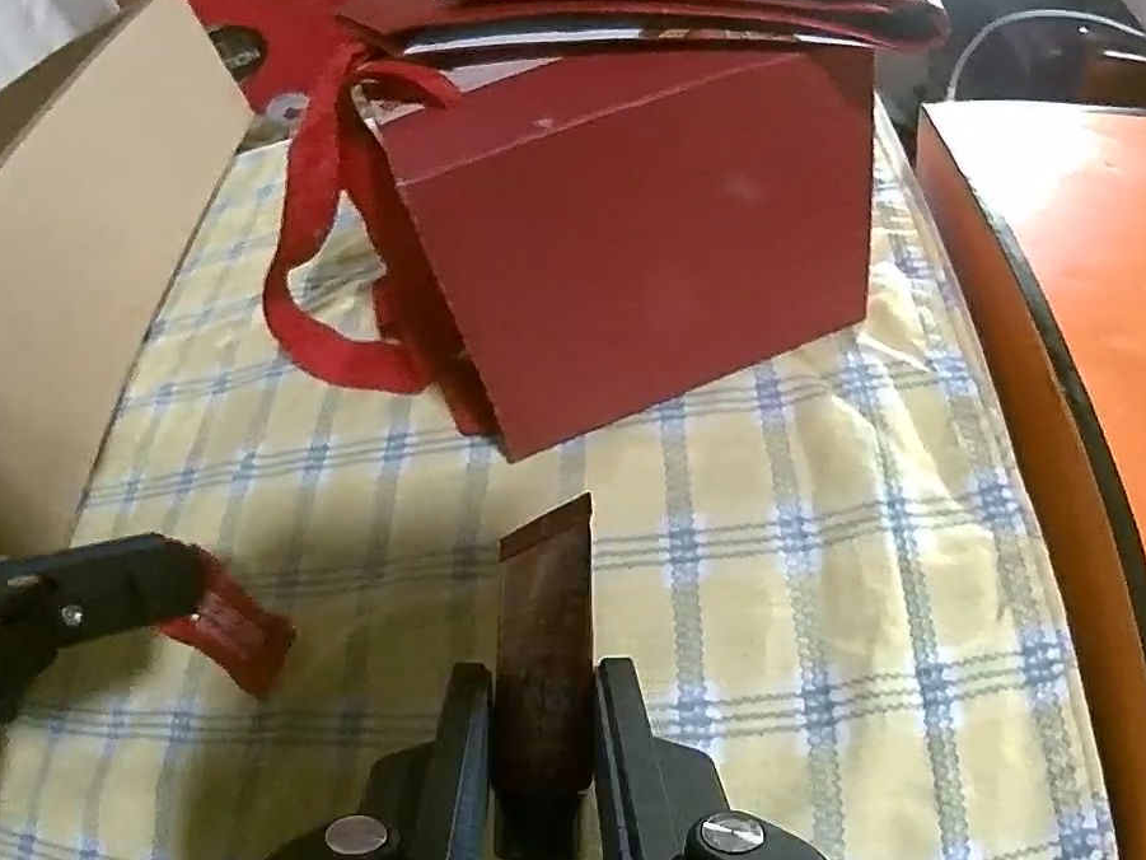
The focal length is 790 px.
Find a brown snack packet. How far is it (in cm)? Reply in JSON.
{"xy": [548, 626], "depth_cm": 12.0}
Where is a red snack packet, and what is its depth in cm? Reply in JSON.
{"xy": [234, 639], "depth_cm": 19.4}
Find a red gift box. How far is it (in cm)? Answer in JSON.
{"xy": [635, 270], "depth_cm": 18.7}
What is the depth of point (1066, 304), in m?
0.194
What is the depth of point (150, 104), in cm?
33.6
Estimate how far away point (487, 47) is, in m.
0.175
